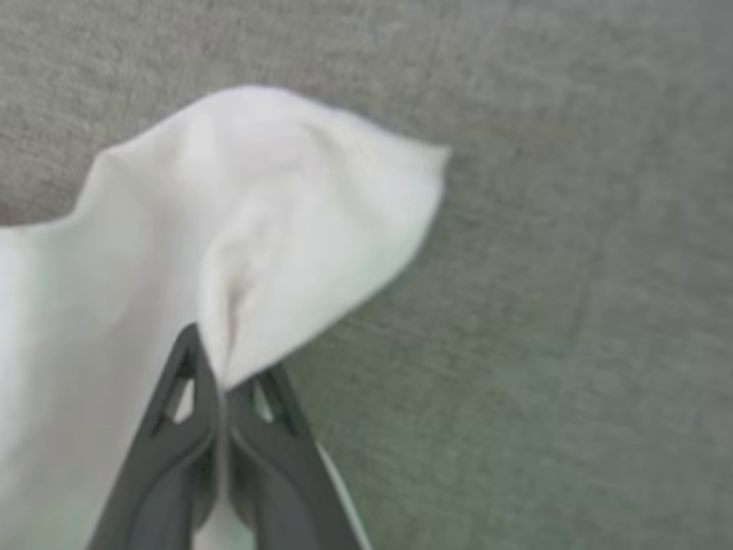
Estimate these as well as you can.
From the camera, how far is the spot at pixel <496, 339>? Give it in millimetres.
112 mm.
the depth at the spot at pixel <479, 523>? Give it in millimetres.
110 mm.
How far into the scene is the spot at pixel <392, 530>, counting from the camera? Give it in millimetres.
109 mm.
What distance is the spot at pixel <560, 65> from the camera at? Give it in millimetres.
116 mm.
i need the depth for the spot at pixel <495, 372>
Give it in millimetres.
111 mm.
